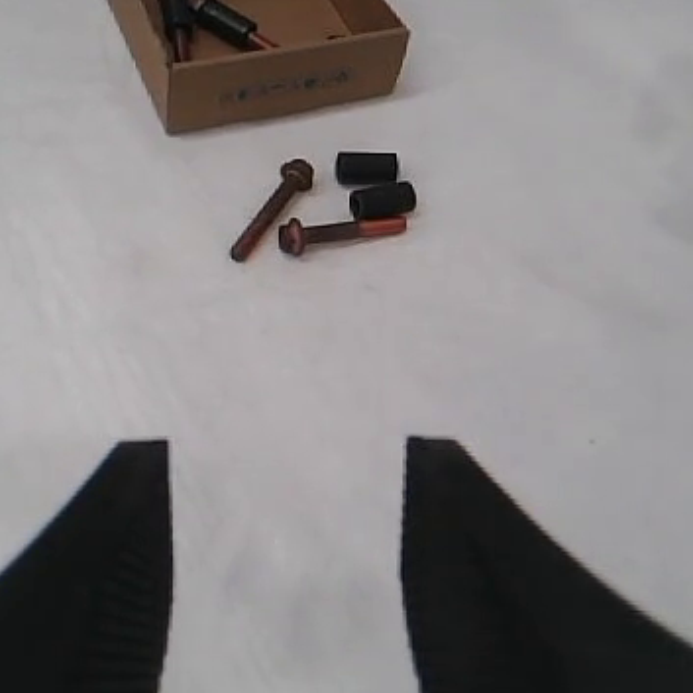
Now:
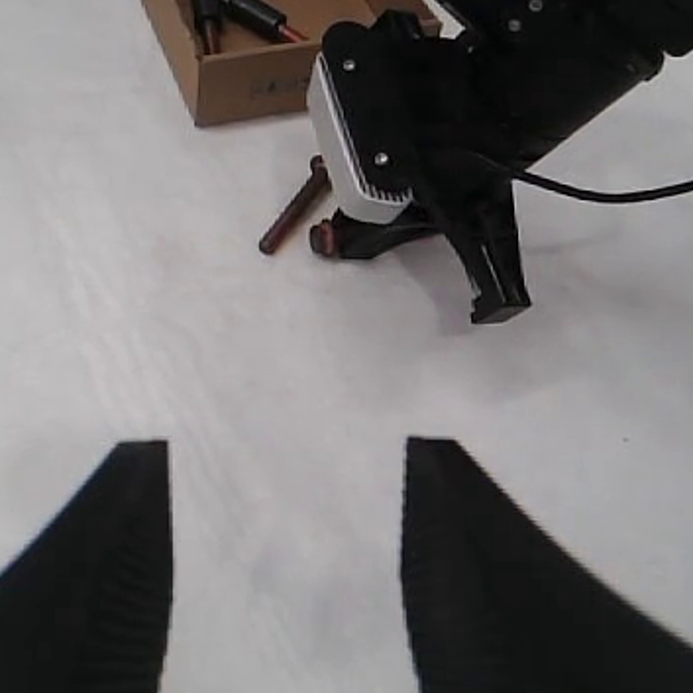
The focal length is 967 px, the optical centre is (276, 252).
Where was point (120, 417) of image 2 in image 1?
[94, 425]
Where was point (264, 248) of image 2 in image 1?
[235, 255]
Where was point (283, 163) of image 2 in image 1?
[254, 170]
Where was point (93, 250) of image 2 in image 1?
[65, 259]
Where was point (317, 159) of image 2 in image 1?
[287, 166]
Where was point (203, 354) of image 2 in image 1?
[176, 362]
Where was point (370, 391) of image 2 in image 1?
[342, 397]
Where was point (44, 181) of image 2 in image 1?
[15, 190]
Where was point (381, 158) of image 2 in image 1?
moved
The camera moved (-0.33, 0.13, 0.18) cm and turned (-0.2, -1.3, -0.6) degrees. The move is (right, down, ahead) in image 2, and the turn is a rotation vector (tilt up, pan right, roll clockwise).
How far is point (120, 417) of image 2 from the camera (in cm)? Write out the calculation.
Match in image 1: (94, 425)
Lens distortion: small
With the camera's turn undone = (94, 425) rotated by (0.2, 1.3, 0.6) degrees = (115, 419)
Shift in x = 115 - 120 = -5 px, too small to triangulate
Depth by eye ≈ 43.1 cm
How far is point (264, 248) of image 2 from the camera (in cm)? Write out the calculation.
Match in image 1: (235, 255)
Lens distortion: small
With the camera's turn undone = (235, 255) rotated by (0.2, 1.3, 0.6) degrees = (257, 251)
Shift in x = 257 - 264 = -7 px, too small to triangulate
Depth by eye ≈ 48.8 cm
